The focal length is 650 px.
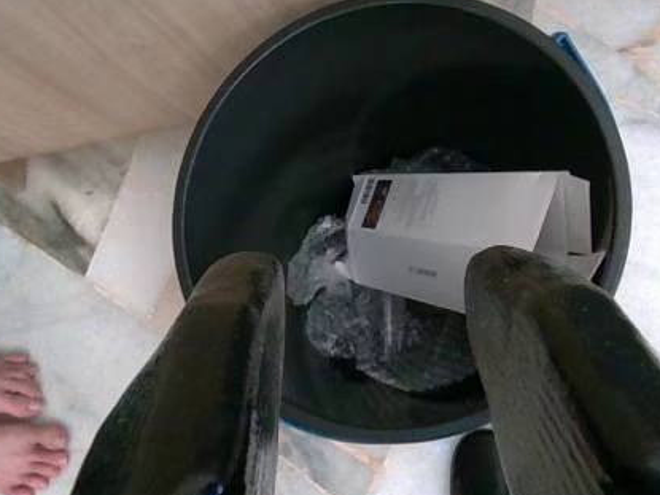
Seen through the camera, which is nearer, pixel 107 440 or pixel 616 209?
pixel 107 440

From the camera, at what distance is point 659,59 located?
64.0 centimetres

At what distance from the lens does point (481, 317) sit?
0.095m

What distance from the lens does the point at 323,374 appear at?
21.71 inches

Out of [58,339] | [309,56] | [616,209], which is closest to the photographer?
[616,209]

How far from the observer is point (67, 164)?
2.689ft

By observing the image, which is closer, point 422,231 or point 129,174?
point 422,231

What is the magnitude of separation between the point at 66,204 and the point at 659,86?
68.8 centimetres

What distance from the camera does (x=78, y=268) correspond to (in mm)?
792

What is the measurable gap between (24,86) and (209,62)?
0.161 meters

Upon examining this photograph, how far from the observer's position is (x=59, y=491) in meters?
0.750

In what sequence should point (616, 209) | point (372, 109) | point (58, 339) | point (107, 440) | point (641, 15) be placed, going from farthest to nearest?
point (58, 339) → point (641, 15) → point (372, 109) → point (616, 209) → point (107, 440)

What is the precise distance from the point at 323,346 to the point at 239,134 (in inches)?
8.98

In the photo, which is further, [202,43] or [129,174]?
[129,174]

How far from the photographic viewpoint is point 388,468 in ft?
2.114

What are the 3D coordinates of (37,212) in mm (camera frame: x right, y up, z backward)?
(-374, 44, -823)

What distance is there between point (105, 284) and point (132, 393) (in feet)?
2.480

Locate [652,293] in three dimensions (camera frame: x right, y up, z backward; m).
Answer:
(0.310, -0.044, -0.611)

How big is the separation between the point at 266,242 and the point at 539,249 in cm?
23.3

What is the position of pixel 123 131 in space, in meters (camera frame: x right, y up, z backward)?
(-0.219, 0.122, -0.686)

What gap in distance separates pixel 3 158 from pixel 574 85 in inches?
24.90

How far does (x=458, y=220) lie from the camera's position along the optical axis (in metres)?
0.514

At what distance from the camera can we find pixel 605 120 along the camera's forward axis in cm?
38.1
